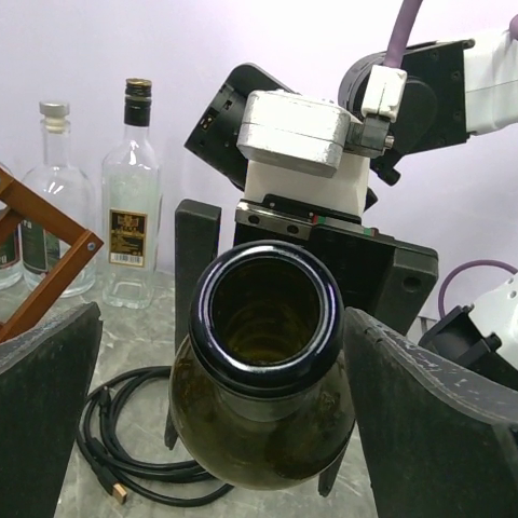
The brown bottle on the left side of the tool? Answer: No
The barcode label on the left side of the tool? Answer: Yes
Robot, how far forward along the tool axis is the barcode label from your fingertips? Answer: 285 mm
